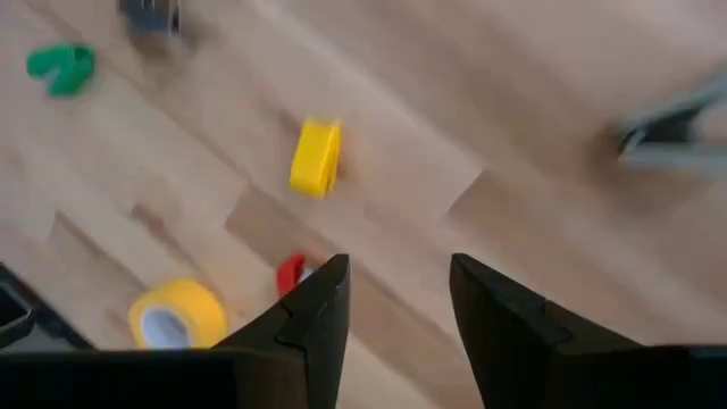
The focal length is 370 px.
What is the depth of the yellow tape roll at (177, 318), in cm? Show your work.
True size ~ 6.6 cm
Opposite edges: (128, 316), (224, 311)
Size in pixels = sqrt((224 - 128)**2 + (316 - 311)**2) = 96 px
Depth = focal length * true size / size in pixels = 370 * 6.6 / 96 = 25.4 cm
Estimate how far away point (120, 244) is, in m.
0.28
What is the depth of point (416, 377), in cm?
23.6
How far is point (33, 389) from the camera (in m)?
0.04
